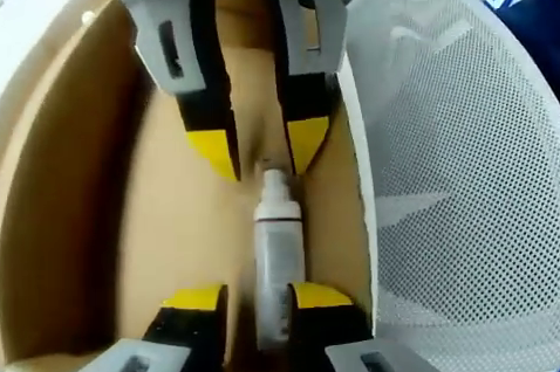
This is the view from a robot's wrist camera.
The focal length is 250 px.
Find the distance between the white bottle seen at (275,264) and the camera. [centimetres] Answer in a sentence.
From the viewpoint of this photo, the white bottle seen at (275,264) is 13 centimetres away.
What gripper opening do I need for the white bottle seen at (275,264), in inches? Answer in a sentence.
The white bottle seen at (275,264) has a width of 1 inch.
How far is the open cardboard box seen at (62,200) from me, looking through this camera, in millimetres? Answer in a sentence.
From the viewpoint of this photo, the open cardboard box seen at (62,200) is 111 millimetres away.
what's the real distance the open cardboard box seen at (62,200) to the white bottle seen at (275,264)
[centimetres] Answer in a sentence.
A string stretched from the open cardboard box seen at (62,200) to the white bottle seen at (275,264) would measure 13 centimetres.
